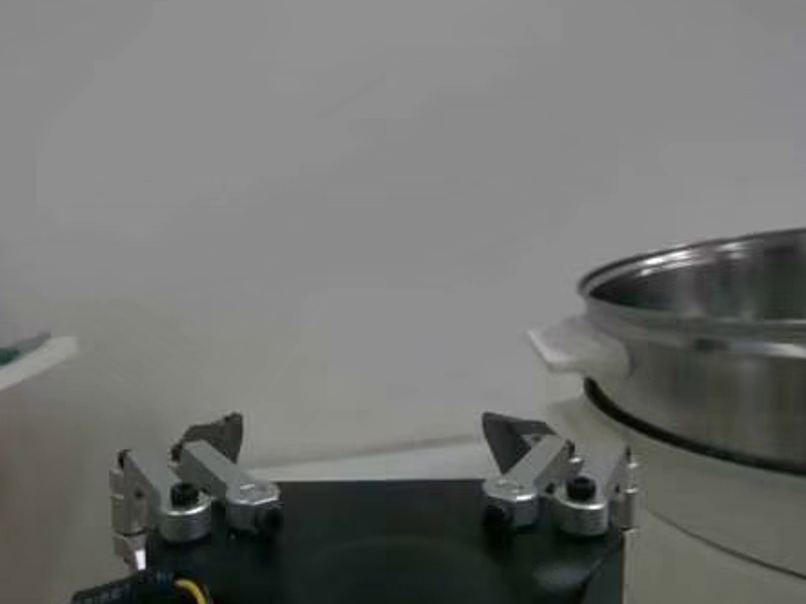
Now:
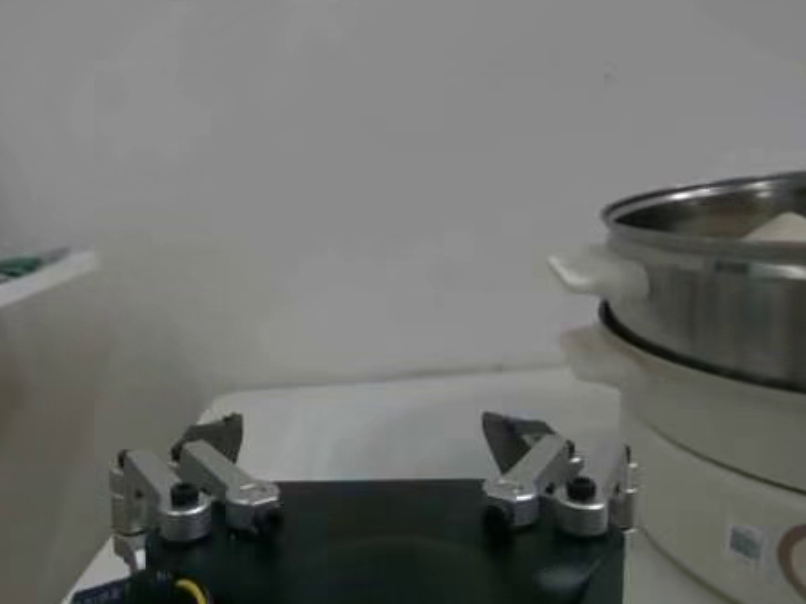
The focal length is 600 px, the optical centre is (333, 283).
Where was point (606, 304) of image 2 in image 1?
[589, 378]
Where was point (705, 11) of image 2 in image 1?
[664, 79]
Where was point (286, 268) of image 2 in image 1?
[270, 343]
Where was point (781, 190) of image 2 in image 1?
[754, 250]
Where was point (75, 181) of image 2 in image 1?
[56, 264]
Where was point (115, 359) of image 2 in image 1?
[99, 443]
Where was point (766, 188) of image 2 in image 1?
[739, 249]
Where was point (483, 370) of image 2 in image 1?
[475, 439]
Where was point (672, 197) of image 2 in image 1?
[646, 262]
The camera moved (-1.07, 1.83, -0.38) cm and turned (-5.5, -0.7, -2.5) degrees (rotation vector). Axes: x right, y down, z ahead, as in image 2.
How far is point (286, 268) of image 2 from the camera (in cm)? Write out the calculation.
In image 1: (270, 343)
Lens distortion: small
With the camera's turn undone = (270, 343) rotated by (5.5, 0.7, 2.5) degrees = (276, 283)
Parallax in y = 283 − 268 = 15 px
Pixels from centre = 283 − 283 = 0 px
Depth = (focal length × move down − pixels from centre × move ahead) / parallax = (600 × 1.83 − 0 × (-0.38)) / 15 = (1098 − 0) / 15 = 1098 / 15 = 73.2 cm
